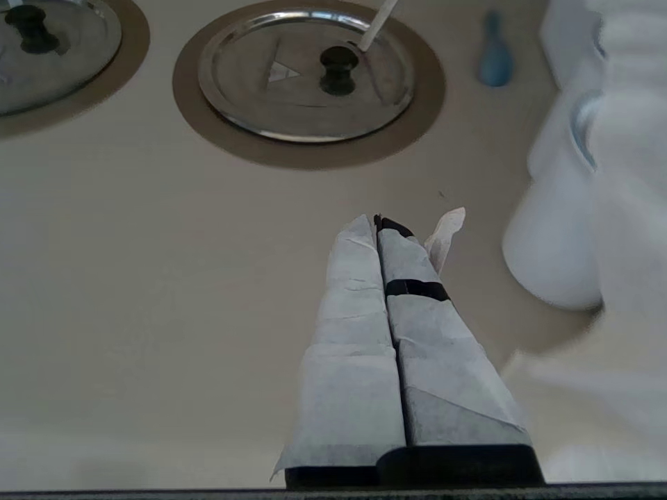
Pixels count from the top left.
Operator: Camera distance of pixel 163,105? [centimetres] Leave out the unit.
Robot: 48.3
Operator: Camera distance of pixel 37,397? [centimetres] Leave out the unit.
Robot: 30.9
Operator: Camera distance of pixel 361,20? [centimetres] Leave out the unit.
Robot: 56.7
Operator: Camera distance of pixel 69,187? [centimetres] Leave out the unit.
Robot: 41.3
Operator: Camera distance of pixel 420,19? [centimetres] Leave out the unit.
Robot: 58.6
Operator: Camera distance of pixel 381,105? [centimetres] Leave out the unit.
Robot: 48.1
